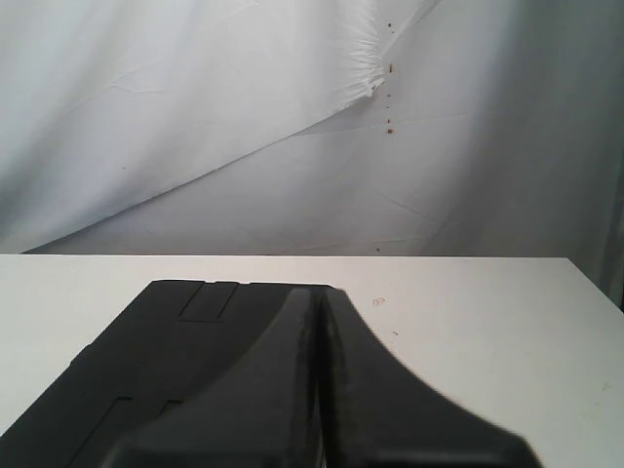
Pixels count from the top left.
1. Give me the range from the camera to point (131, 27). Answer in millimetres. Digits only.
862
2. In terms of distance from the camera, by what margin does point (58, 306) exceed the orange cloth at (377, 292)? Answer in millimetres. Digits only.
Not in the image
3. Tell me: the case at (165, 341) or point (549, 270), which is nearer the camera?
case at (165, 341)
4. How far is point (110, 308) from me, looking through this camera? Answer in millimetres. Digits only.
586
